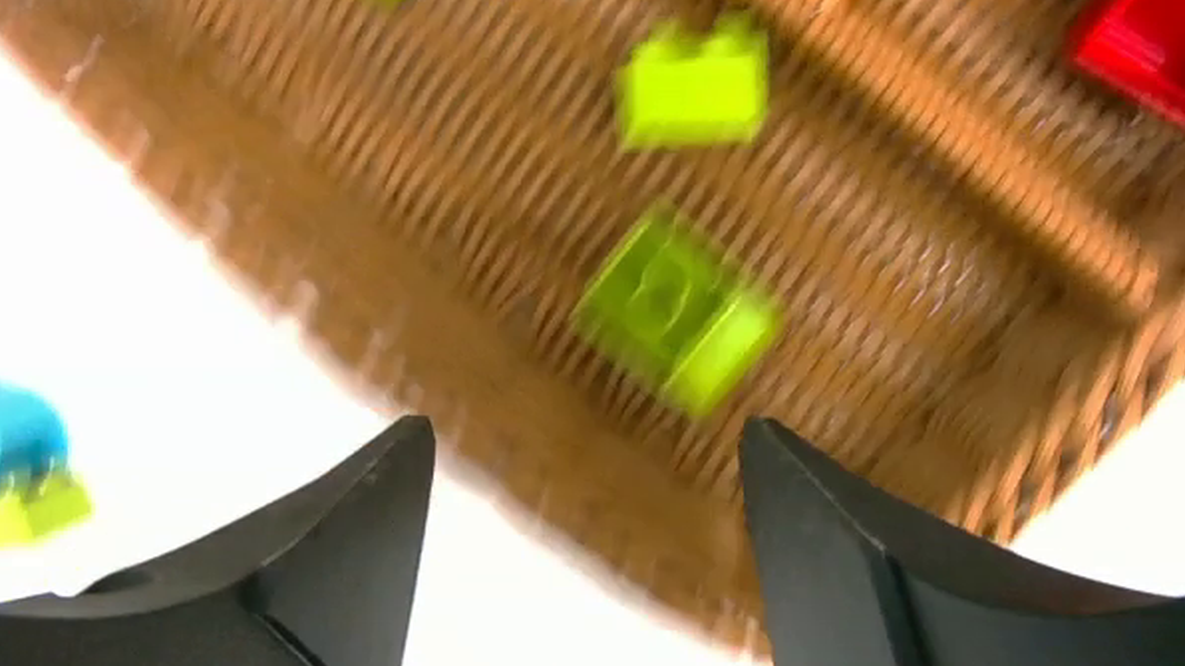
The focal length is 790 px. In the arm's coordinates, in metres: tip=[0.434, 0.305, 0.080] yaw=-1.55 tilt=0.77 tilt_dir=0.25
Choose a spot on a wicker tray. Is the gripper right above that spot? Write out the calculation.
Wicker tray: pixel (979, 237)
Where the gripper would land: (638, 375)
Error right in the picture ≈ 0.089 m
Error up in the picture ≈ 0.036 m
Picture right, in the arm's axes = (cos(yaw), sin(yaw)) = (cos(-1.55), sin(-1.55)) = (0.021, -1.000)
Picture up, in the arm's axes = (-sin(yaw), cos(yaw)) = (1.000, 0.021)
Move = error right · picture right + error up · picture up = 0.089 · (0.021, -1.000) + 0.036 · (1.000, 0.021) = (0.038, -0.088) m
Goal = tip + move = (0.434, 0.305) + (0.038, -0.088) = (0.472, 0.217) m
Distance to move = √(0.038² + (-0.088)²) = 0.096 m
Lined up (within 0.02 m)? 0.096 ≥ 0.02, so no
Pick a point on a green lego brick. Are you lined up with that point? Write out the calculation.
Green lego brick: pixel (667, 307)
Where the gripper would land: (638, 375)
Error right in the picture ≈ 0.007 m
Error up in the picture ≈ 0.019 m
Picture right, in the arm's axes = (cos(yaw), sin(yaw)) = (cos(-1.55), sin(-1.55)) = (0.021, -1.000)
Picture up, in the arm's axes = (-sin(yaw), cos(yaw)) = (1.000, 0.021)
Move = error right · picture right + error up · picture up = 0.007 · (0.021, -1.000) + 0.019 · (1.000, 0.021) = (0.019, -0.007) m
Goal = tip + move = (0.434, 0.305) + (0.019, -0.007) = (0.453, 0.298) m
Distance to move = √(0.019² + (-0.007)²) = 0.02025 m
Lined up (within 0.02 m)? 0.02025 ≥ 0.02, so no
